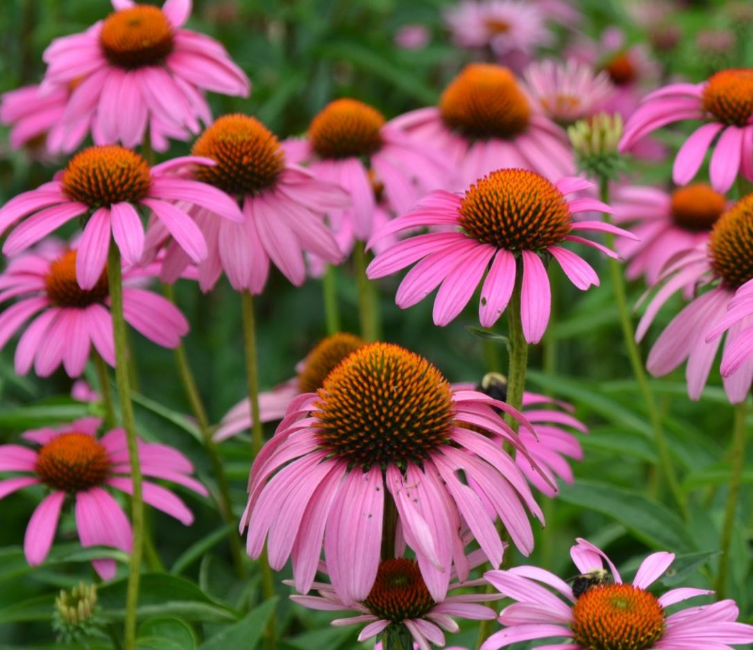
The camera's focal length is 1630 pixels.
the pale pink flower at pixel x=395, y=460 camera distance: 447 millimeters
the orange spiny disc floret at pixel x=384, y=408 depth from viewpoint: 450 millimeters
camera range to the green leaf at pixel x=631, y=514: 545 millimeters
